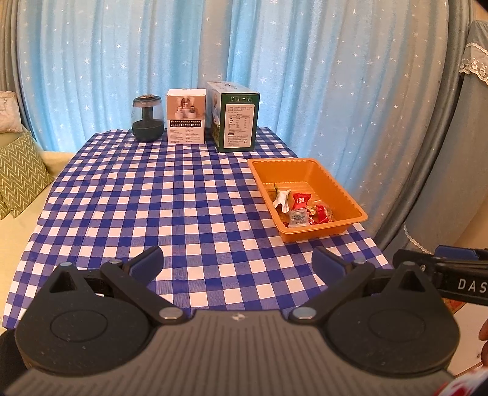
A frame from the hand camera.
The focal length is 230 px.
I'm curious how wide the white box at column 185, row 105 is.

Somewhere near 13.2 cm.

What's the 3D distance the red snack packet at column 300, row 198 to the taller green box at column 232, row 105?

It comes to 35.5 cm.

